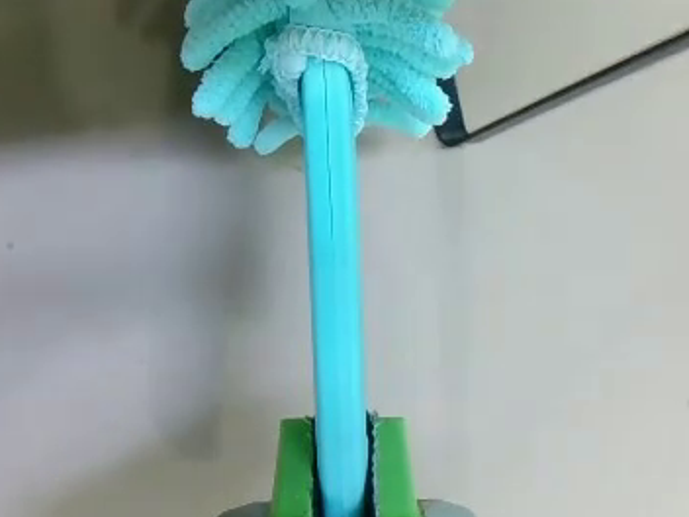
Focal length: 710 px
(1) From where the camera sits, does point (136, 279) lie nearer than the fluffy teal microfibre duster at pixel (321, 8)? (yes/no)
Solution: No
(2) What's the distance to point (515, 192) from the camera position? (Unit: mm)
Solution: It's about 247 mm away.
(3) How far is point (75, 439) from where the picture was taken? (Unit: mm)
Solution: That's 186 mm.
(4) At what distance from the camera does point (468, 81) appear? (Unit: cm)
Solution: I'd estimate 24 cm.
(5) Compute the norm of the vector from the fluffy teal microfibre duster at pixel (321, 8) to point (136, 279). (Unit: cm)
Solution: My estimate is 10 cm.
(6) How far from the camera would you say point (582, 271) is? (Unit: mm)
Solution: About 255 mm from the camera.
